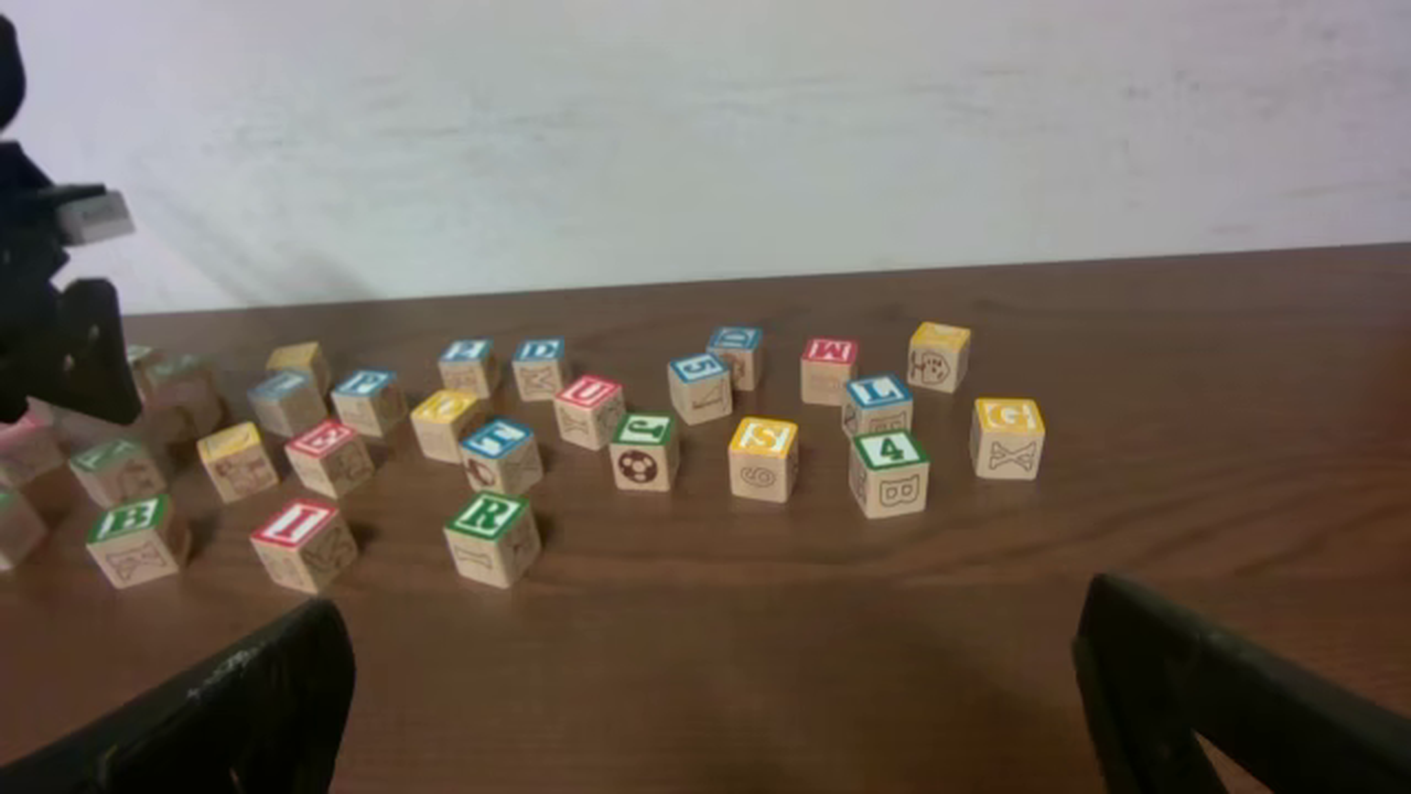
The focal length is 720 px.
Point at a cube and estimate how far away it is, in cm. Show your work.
Position in the image: (1006, 426)
Opposite edges: (1005, 479), (1009, 400)
Size in pixels = sqrt((1009 - 1005)^2 + (479 - 400)^2) = 79 px
Physical size ≈ 4.1 cm
Distance from the camera = focal length * physical size / size in pixels = 720 * 4.1 / 79 = 37.4 cm
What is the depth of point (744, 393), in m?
0.46
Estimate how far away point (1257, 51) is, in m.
0.51
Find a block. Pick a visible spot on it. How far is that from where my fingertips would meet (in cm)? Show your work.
Where the fingertips would meet: at (697, 656), depth ≈ 9.5 cm
Block: at (492, 532), depth ≈ 32.0 cm
Forward = object depth - fingertip depth = 32.0 - 9.5 = 22.5 cm
Right of the fingertips ≈ -9.2 cm
Down from the fingertips ≈ 2.7 cm
Total distance = sqrt(forward^2 + right^2 + down^2) = sqrt(22.5^2 + (-9.2)^2 + 2.7^2) = 24.5 cm
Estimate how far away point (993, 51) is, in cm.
51.4
